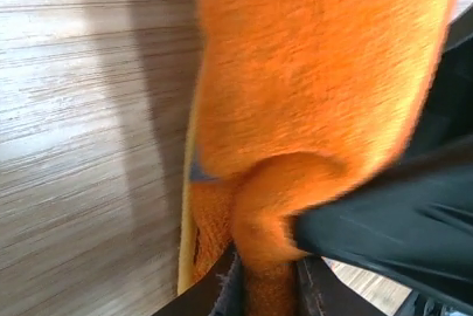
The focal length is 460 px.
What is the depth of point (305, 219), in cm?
12.2
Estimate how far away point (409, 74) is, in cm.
10.6
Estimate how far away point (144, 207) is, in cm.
12.8
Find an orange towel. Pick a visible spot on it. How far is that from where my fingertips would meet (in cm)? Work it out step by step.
Where the fingertips would meet: pixel (269, 249), depth ≈ 14.9 cm
Orange towel: pixel (324, 14), depth ≈ 10.0 cm
Ahead = object depth - fingertip depth = 10.0 - 14.9 = -4.9 cm
Right of the fingertips ≈ 1.3 cm
Down from the fingertips ≈ -5.7 cm
Distance = √(ahead² + right² + down²) = √((-4.9)² + 1.3² + (-5.7)²) = 7.6 cm
